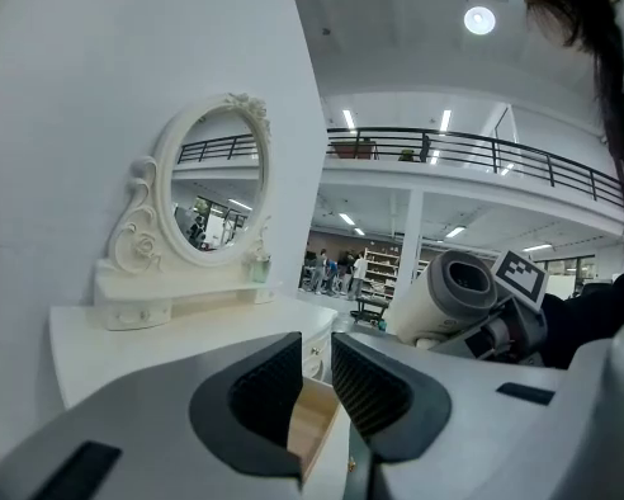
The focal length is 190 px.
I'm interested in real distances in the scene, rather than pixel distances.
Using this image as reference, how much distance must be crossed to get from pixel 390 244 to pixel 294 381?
644.6 cm

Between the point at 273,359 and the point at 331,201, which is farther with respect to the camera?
the point at 331,201

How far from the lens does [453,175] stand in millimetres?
2332

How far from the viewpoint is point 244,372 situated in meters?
0.069

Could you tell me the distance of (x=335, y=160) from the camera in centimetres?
322.3

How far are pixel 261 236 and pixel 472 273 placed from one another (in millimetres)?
849

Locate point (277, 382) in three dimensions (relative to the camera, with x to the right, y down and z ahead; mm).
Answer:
(-18, 67, 87)

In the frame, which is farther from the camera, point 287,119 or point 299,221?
point 299,221

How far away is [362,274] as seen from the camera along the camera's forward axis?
599.3 centimetres

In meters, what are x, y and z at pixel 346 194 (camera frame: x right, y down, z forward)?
(0.719, -1.147, 3.821)

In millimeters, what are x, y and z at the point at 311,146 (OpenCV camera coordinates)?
(-10, -714, 1215)

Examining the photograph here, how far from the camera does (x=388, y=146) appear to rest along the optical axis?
3194 mm

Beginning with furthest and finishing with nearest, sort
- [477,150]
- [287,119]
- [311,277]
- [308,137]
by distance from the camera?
[311,277]
[477,150]
[308,137]
[287,119]

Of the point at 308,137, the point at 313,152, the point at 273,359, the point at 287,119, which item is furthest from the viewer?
the point at 313,152

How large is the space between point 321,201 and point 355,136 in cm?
179.9

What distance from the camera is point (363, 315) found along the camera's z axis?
12.511 ft

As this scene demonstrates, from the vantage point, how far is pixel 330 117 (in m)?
4.670

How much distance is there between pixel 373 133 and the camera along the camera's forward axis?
342.7 cm

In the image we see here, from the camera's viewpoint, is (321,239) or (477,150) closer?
(477,150)

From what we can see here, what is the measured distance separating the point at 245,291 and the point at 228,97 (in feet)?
2.442

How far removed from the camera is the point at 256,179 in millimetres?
844

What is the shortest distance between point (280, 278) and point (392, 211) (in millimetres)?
3747

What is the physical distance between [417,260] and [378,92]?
384.7 cm
